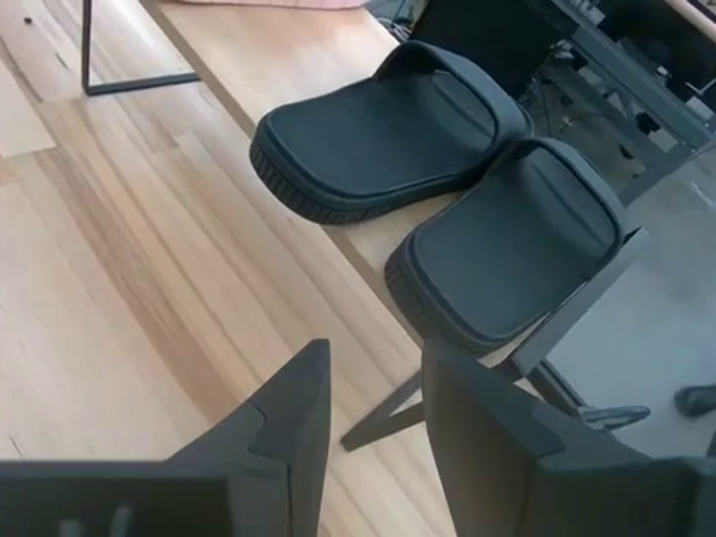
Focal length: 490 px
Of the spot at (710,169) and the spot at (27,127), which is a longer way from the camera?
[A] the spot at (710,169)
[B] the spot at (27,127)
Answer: A
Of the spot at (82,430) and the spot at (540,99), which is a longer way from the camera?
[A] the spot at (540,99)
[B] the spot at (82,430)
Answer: A
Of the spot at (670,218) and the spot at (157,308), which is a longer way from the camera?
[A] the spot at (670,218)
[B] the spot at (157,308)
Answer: A
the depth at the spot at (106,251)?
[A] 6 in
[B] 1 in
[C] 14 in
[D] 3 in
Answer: C
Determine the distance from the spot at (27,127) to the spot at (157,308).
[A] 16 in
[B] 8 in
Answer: B
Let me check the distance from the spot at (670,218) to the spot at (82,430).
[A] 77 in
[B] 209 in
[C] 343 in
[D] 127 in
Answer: D
